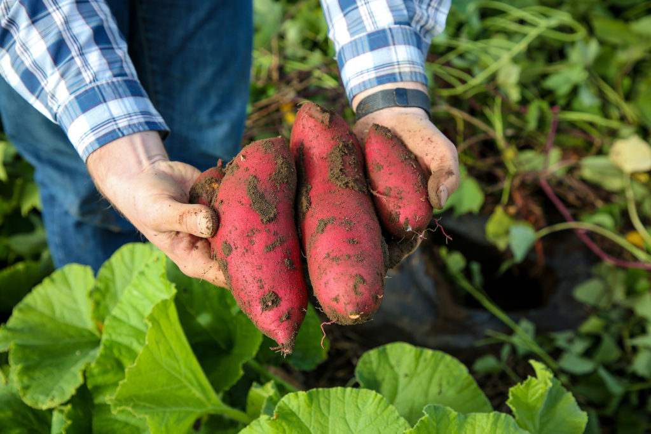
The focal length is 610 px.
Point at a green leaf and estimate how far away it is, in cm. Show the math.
Pixel: (127, 329)
Opposite edges: (93, 400), (161, 259)
Size in pixels = sqrt((161 - 93)^2 + (400 - 259)^2) = 157 px
Physical size ≈ 15.5 cm
Depth = focal length * physical size / size in pixels = 610 * 15.5 / 157 = 60.2 cm
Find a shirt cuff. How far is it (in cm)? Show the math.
Pixel: (108, 114)
Opposite edges: (58, 124), (152, 105)
Size in pixels = sqrt((152 - 58)^2 + (124 - 105)^2) = 96 px
Physical size ≈ 8.1 cm
Depth = focal length * physical size / size in pixels = 610 * 8.1 / 96 = 51.5 cm
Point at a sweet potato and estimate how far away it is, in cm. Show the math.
Pixel: (336, 217)
Opposite edges: (315, 104), (356, 323)
Size in pixels = sqrt((356 - 315)^2 + (323 - 104)^2) = 223 px
Physical size ≈ 18.4 cm
Depth = focal length * physical size / size in pixels = 610 * 18.4 / 223 = 50.3 cm
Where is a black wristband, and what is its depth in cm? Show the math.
Pixel: (393, 101)
Opposite edges: (357, 105), (429, 97)
Size in pixels = sqrt((429 - 357)^2 + (105 - 97)^2) = 72 px
Physical size ≈ 6.7 cm
Depth = focal length * physical size / size in pixels = 610 * 6.7 / 72 = 56.8 cm
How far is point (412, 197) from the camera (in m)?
0.513
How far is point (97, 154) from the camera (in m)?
0.519
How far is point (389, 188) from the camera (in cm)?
52.3
